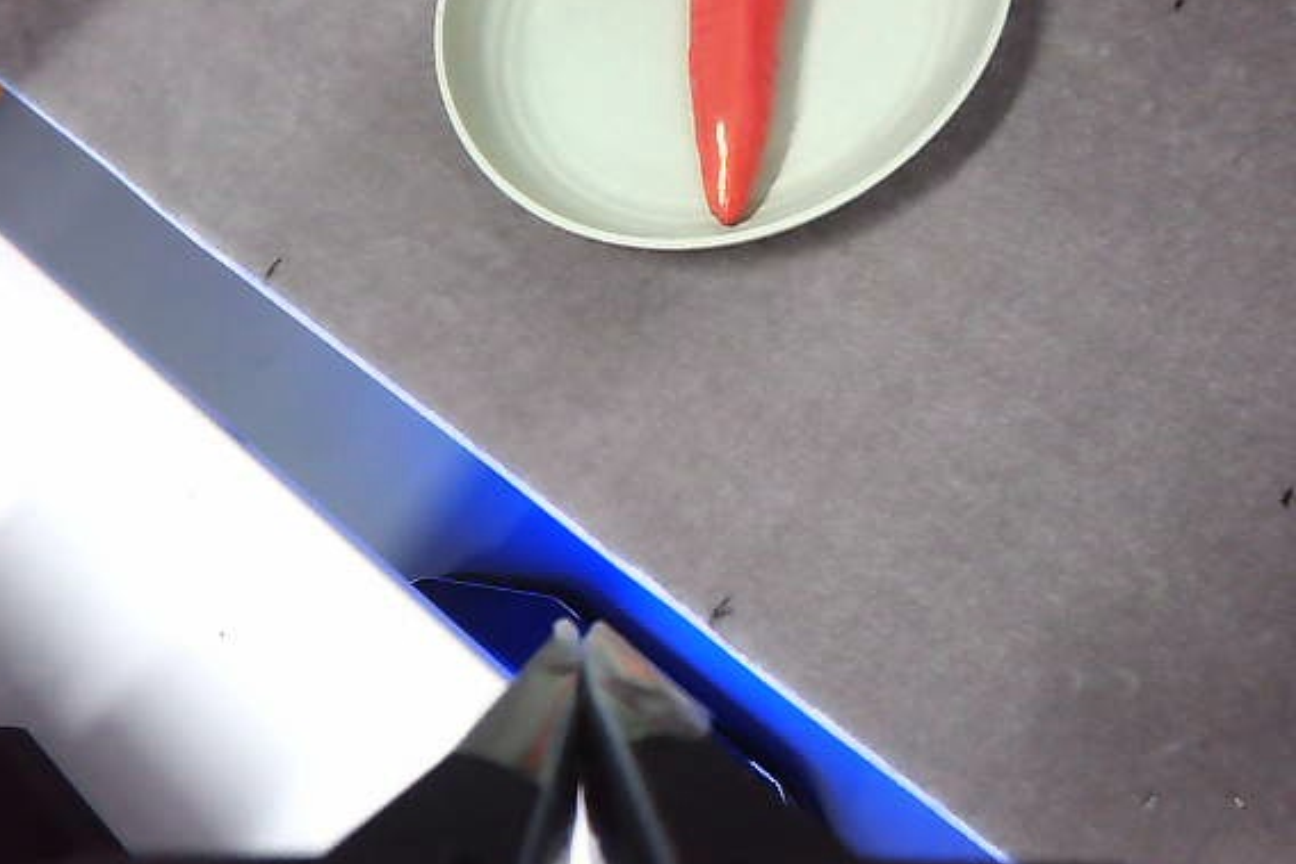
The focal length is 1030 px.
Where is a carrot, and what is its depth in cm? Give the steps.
Position in the image: (742, 42)
Endpoints: (690, 70), (774, 70)
Apparent size = 774 - 690 = 84 px
True size ~ 2.8 cm
Depth = focal length * true size / apparent size = 1030 * 2.8 / 84 = 34.3 cm
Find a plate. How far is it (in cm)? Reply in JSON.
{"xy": [589, 76], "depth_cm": 38.6}
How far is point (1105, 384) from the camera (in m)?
0.311
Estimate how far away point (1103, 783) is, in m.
0.285
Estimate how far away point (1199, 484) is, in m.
0.297
